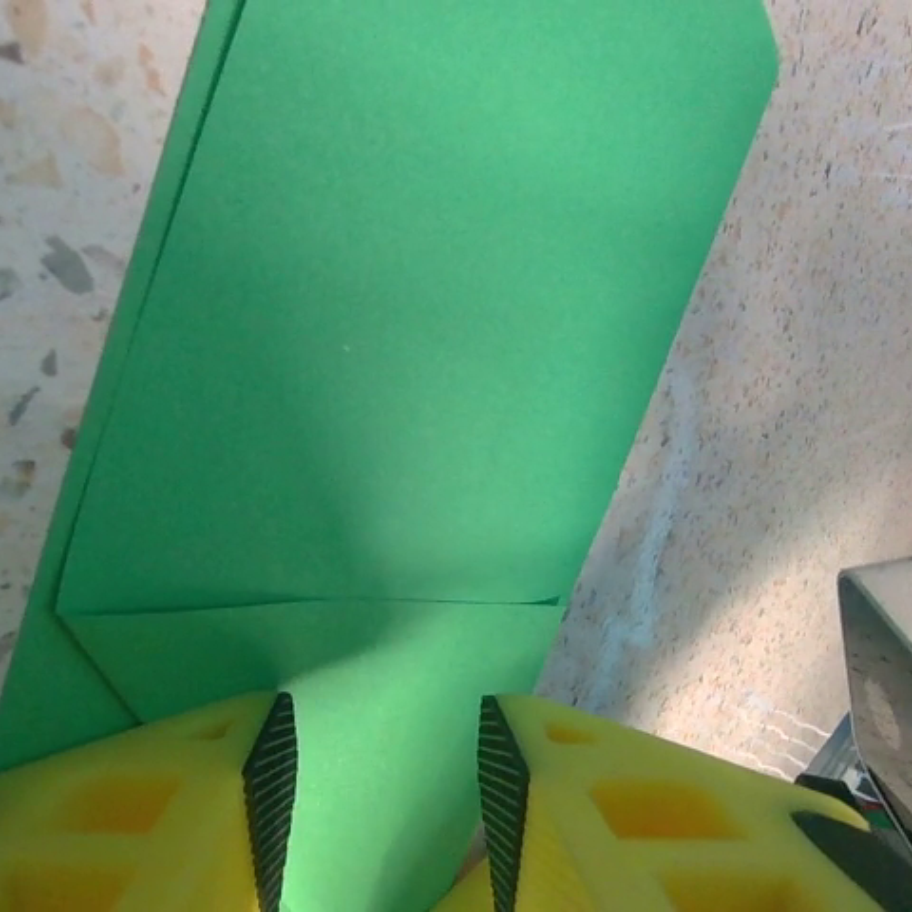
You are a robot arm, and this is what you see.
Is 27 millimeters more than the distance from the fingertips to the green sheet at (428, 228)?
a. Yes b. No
b. No
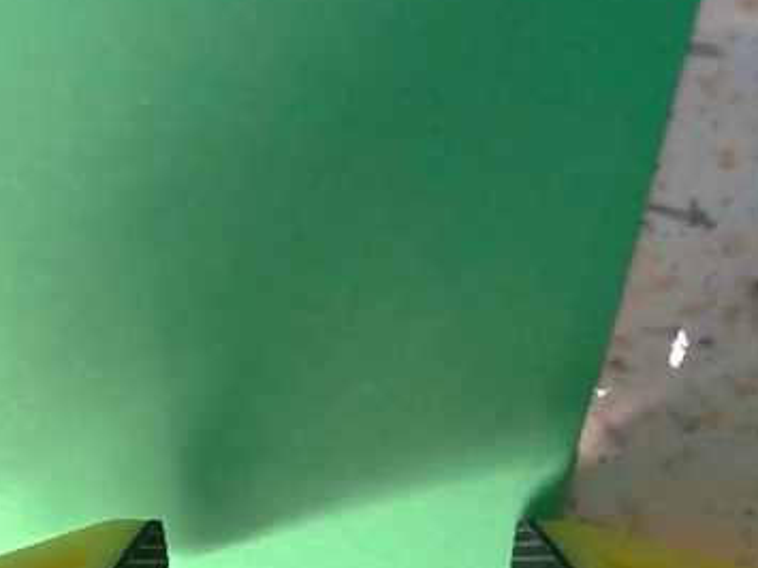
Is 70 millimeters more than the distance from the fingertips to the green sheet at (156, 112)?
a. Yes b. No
a. Yes
